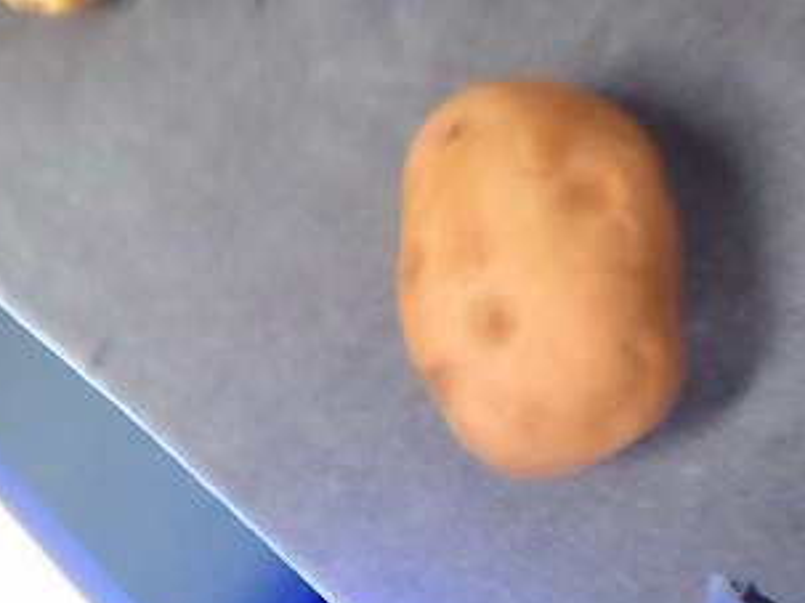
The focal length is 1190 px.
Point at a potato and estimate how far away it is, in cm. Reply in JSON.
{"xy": [543, 240], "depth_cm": 25.0}
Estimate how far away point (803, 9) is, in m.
0.286
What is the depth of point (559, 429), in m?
0.252
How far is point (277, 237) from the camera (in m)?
0.341
